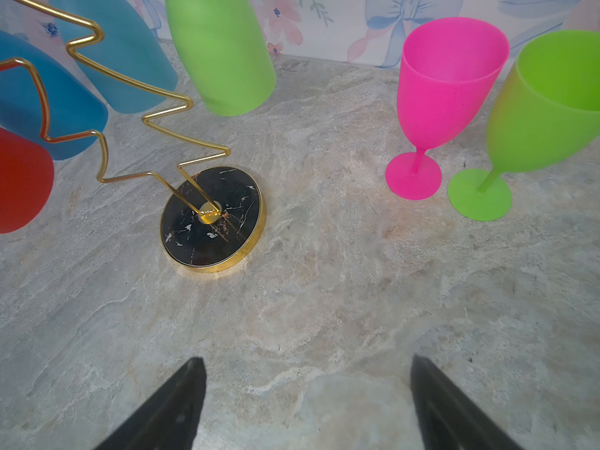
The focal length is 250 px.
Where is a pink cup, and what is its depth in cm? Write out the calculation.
Location: (456, 51)
Endpoints: (398, 85), (469, 122)
Apparent size = √((469 - 398)² + (122 - 85)²) = 80 px
Real size ≈ 7.3 cm
Distance = focal length × real size / apparent size = 250 × 7.3 / 80 = 22.8 cm
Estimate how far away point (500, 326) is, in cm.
27.2
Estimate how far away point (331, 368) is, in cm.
28.1
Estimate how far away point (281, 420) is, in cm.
26.9
